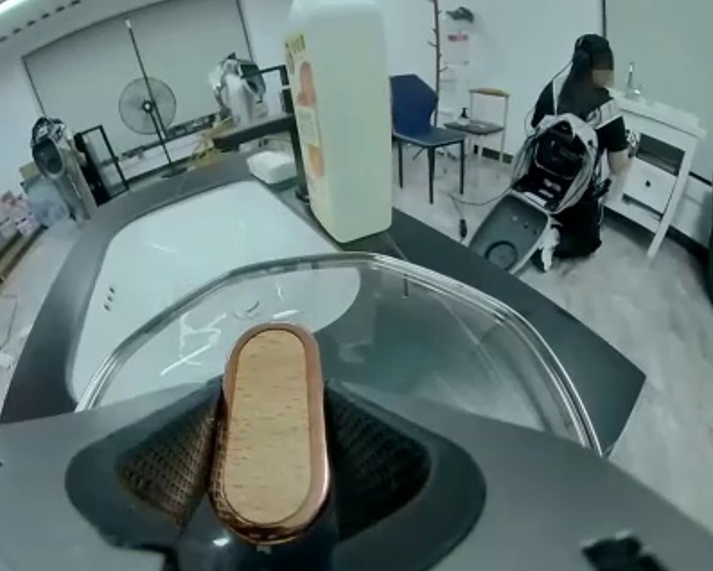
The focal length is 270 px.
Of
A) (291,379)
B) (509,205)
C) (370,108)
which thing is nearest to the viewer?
(291,379)

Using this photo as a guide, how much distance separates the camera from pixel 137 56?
7.183 ft

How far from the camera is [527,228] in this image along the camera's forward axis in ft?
4.12

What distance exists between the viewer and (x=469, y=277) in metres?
0.25

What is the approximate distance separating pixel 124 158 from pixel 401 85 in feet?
12.40

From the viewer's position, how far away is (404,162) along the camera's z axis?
245.5 centimetres

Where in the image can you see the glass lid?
(476, 338)

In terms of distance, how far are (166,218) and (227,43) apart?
4574mm

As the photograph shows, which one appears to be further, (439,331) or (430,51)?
(430,51)

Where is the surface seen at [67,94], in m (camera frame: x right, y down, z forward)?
(-3.929, -2.717, 1.809)

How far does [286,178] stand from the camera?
43.8 cm

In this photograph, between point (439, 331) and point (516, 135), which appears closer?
point (439, 331)

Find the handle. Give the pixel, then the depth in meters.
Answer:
[272, 426], 0.084 meters

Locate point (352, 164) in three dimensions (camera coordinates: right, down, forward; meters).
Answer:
(0.000, -0.109, 0.233)

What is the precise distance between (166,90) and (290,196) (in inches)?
169.08

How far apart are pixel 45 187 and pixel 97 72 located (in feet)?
6.26

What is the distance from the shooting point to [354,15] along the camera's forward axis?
15.1 cm

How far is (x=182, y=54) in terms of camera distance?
2576mm

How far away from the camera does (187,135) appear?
325.7cm
